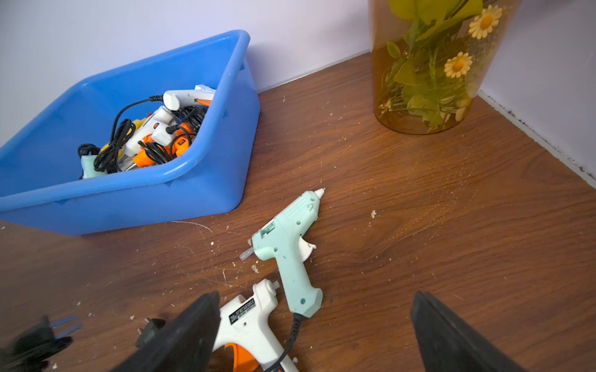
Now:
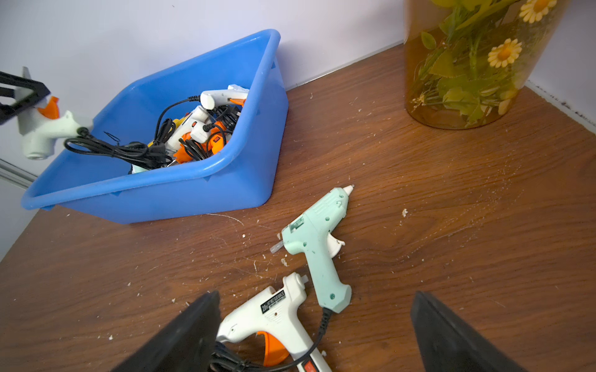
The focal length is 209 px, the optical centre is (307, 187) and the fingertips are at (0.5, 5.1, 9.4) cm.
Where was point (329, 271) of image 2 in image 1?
[300, 275]
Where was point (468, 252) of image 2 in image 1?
[430, 249]
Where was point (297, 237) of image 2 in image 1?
[268, 242]
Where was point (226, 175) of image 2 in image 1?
[190, 180]
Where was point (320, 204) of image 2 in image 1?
[292, 207]
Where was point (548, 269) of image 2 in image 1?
[498, 262]
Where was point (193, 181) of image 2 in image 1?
[154, 186]
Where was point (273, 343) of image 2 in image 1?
[242, 355]
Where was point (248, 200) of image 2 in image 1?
[217, 205]
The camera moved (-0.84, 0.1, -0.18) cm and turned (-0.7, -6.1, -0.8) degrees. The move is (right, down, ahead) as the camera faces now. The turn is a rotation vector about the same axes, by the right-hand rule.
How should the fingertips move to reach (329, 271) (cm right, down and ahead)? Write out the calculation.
In image 1: (300, 275)
Lens distortion: small
With the camera's turn undone = (300, 275) rotated by (0.7, 6.1, 0.8) degrees = (321, 272)
Shift in x = 321 - 329 = -8 px, too small to triangulate
Estimated depth ≈ 22.1 cm
Right of the camera ≈ 2.4 cm
Down from the camera ≈ 8.3 cm
From the fingertips = (right, down, depth) - fingertips = (2.4, 8.3, 22.1) - (0.5, 5.1, 9.4) = (1.9, 3.2, 12.7) cm
Between the fingers? no
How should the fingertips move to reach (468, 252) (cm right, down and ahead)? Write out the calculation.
In image 1: (430, 249)
Lens distortion: small
With the camera's turn undone = (430, 249) rotated by (0.7, 6.1, 0.8) degrees = (461, 253)
Shift in x = 461 - 468 = -7 px, too small to triangulate
Estimated depth ≈ 21.4 cm
Right of the camera ≈ 16.5 cm
Down from the camera ≈ 6.2 cm
From the fingertips = (right, down, depth) - fingertips = (16.5, 6.2, 21.4) - (0.5, 5.1, 9.4) = (16.0, 1.1, 12.0) cm
Between the fingers? no
